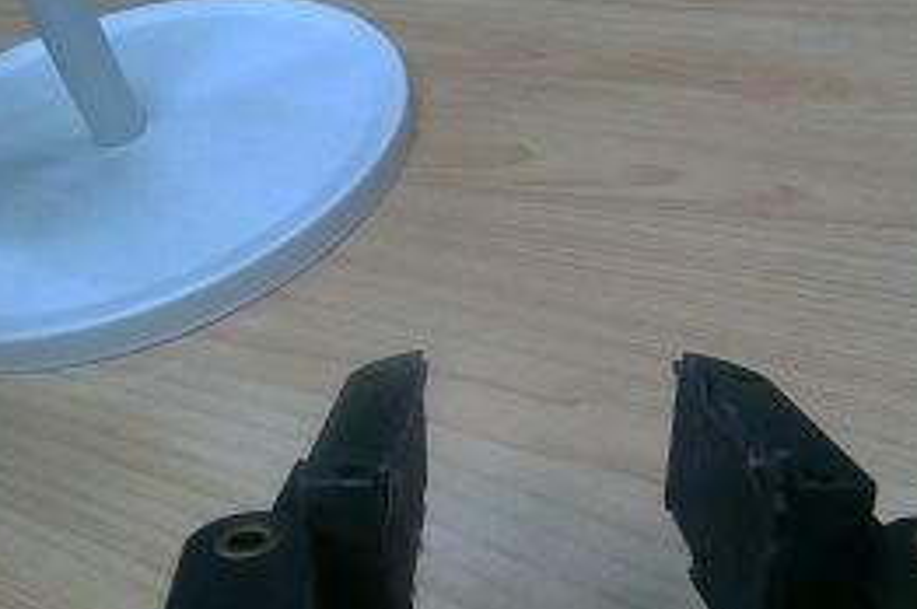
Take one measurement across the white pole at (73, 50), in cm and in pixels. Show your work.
Actual size ≈ 1.8 cm
Opposite edges: (53, 61), (102, 35)
Size in pixels = sqrt((102 - 53)^2 + (61 - 35)^2) = 55 px
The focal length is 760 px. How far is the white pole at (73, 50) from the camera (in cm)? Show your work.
Distance from the camera = focal length * actual size / size in pixels = 760 * 1.8 / 55 = 24.9 cm
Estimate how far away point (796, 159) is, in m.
0.235
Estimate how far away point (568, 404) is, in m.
0.185
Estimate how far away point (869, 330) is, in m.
0.189
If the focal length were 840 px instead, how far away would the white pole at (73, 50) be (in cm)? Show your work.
Distance from the camera = focal length * actual size / size in pixels = 840 * 1.8 / 55 = 27.5 cm
